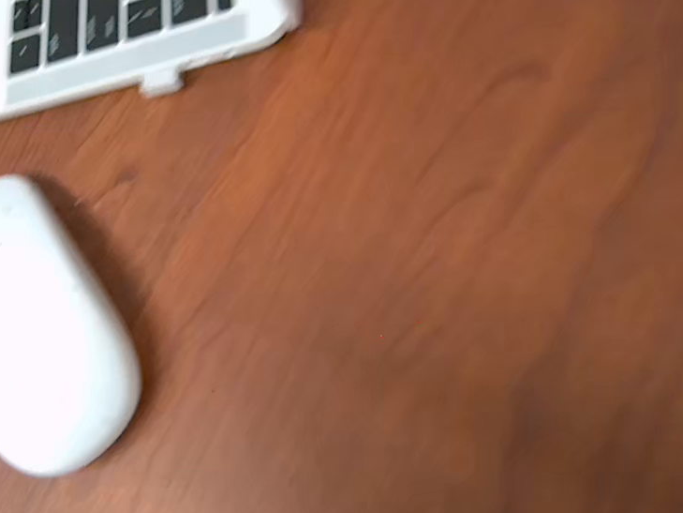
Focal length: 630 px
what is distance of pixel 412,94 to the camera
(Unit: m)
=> 0.221 m.
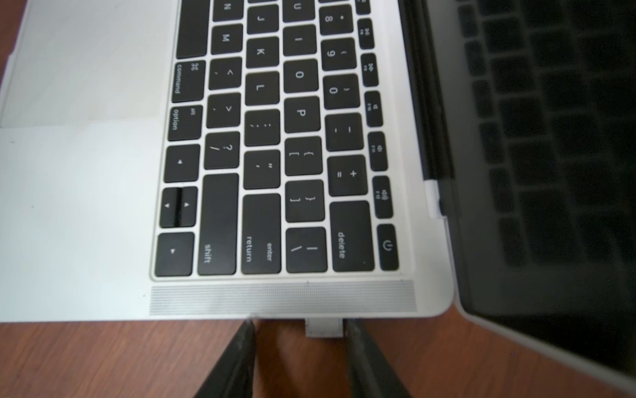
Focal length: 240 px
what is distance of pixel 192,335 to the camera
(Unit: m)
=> 0.099 m.
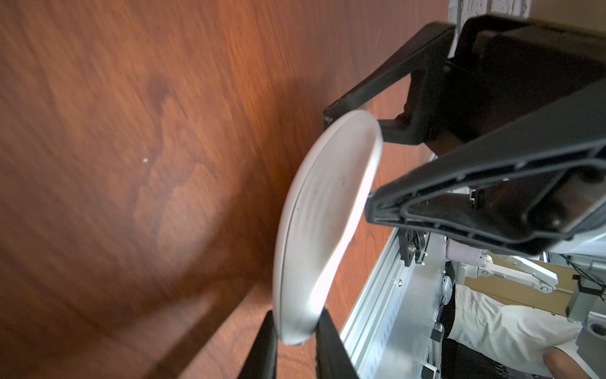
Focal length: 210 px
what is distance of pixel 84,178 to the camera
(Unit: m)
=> 0.060 m.
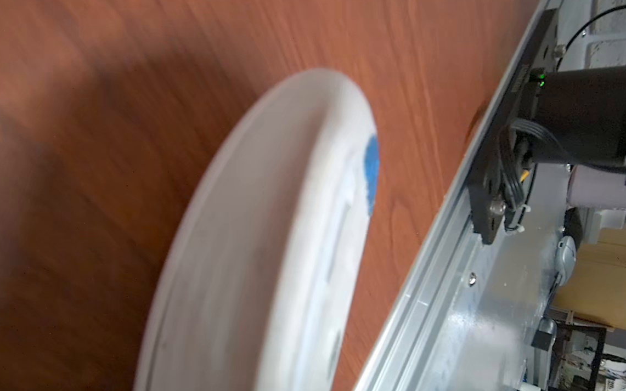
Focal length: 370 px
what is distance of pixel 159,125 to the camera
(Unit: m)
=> 0.077 m.
